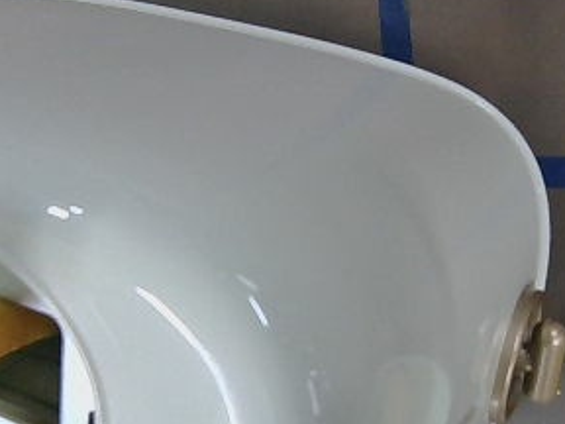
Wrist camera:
- Between pixel column 0, row 385 and pixel column 520, row 240, what's the distance in mm? Use a full sentence.
- Between pixel column 0, row 385 and pixel column 520, row 240, the distance is 138 millimeters.
- does pixel column 424, row 38 sit further than 640 millimeters away from the lens
- No
- What is the Euclidean distance between pixel column 424, row 38 and the round knob at column 536, row 362 in mm? Use a full sentence.
- distance from pixel column 424, row 38 to the round knob at column 536, row 362 is roughly 106 millimeters
- Does the gap between the lens and the toaster at column 273, row 240 exceed 66 millimeters?
- Yes
